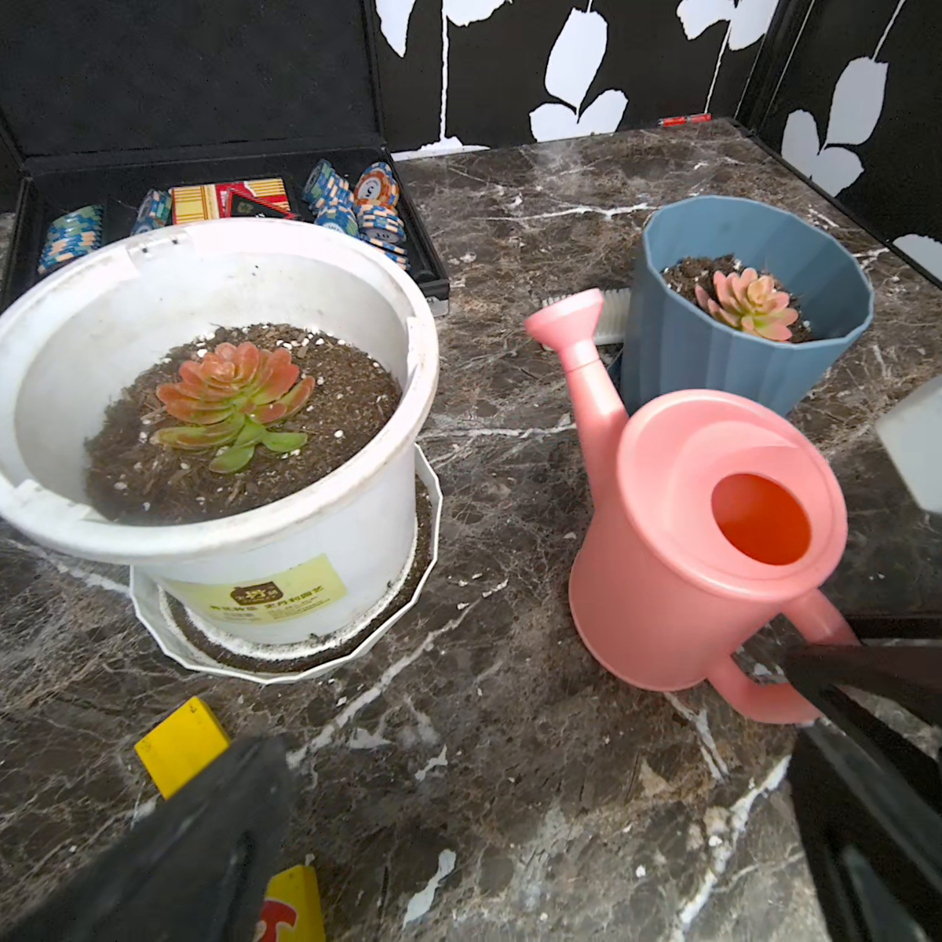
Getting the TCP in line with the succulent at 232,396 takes 13.1 cm left and 0.7 cm up.
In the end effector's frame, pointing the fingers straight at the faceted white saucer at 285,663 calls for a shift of 12.9 cm left and 12.4 cm down.
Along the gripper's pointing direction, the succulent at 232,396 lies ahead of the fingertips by 15.3 cm.
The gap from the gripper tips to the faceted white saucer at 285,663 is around 22.5 cm.
